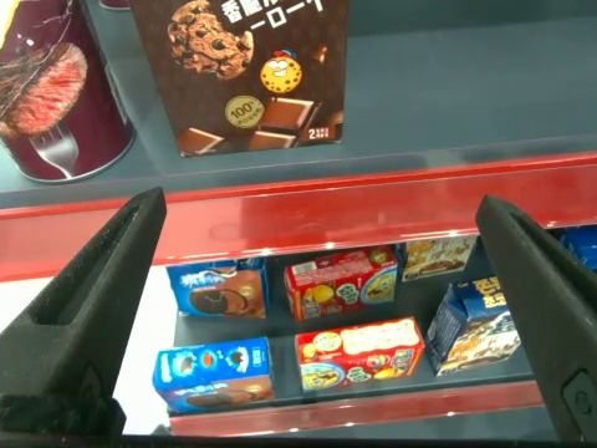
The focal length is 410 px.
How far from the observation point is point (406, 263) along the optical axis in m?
0.571

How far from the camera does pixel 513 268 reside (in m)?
0.107

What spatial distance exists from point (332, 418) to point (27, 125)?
47.5cm

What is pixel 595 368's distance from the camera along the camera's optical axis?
3.03 inches

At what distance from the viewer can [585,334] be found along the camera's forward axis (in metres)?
0.080

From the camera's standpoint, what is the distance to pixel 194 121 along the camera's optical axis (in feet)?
0.649

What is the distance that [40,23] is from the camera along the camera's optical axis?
0.534ft

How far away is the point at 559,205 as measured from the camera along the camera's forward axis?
0.710 ft

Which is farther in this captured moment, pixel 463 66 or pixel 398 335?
pixel 398 335

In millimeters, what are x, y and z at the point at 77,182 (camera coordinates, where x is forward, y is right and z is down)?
(206, -114, -21)

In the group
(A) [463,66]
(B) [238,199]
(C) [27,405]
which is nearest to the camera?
(C) [27,405]

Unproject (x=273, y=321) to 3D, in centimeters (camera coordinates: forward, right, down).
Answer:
(56.8, -3.6, 13.7)

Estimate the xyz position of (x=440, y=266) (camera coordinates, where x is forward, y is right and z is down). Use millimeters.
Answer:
(591, 205, 62)

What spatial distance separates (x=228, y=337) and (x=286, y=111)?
42.5 cm

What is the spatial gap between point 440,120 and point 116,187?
0.177 meters

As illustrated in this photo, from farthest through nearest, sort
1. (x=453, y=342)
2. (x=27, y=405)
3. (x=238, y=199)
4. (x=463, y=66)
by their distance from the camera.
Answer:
(x=453, y=342) > (x=463, y=66) > (x=238, y=199) > (x=27, y=405)

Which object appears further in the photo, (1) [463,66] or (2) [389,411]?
(2) [389,411]

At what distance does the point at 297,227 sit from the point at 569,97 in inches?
6.87

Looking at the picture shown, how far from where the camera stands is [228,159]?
21.1 cm

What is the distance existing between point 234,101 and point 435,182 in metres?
0.107

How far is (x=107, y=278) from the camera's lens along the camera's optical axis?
0.288 feet

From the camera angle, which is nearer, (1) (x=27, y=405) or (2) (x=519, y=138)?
(1) (x=27, y=405)

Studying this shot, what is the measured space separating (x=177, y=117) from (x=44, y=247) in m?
0.097
